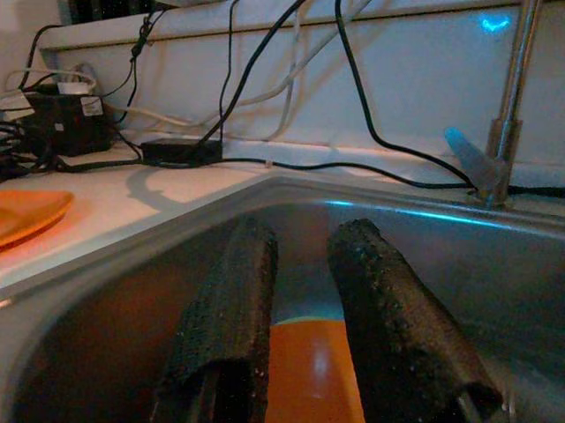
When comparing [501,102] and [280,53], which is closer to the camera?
[501,102]

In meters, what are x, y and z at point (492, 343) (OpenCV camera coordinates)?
(0.222, 0.143, 0.372)

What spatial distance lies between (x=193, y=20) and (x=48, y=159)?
1.024ft

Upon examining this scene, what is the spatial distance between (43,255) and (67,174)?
0.29m

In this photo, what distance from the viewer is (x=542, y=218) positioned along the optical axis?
1.107ft

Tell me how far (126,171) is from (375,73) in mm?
389

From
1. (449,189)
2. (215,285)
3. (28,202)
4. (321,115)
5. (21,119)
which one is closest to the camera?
(215,285)

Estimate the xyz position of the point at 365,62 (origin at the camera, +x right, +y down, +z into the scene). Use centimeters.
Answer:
(10.1, -17.8, 42.8)

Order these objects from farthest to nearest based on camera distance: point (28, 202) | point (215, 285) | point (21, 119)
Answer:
1. point (21, 119)
2. point (28, 202)
3. point (215, 285)

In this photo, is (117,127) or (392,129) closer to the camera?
(392,129)

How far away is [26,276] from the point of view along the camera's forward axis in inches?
9.90

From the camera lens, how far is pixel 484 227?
0.34 metres

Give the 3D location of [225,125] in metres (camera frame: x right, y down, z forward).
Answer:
(-0.093, -0.135, 0.577)

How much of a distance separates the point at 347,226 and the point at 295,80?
42.8 centimetres

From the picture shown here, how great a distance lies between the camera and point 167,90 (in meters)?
0.62

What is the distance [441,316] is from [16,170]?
61.9 centimetres

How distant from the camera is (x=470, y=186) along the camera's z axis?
15.93 inches

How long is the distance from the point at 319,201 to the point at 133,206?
210mm

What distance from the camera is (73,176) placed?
51.9 centimetres

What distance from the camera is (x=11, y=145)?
59.8cm

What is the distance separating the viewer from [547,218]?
1.098 ft

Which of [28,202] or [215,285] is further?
[28,202]

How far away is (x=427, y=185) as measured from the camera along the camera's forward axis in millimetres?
429
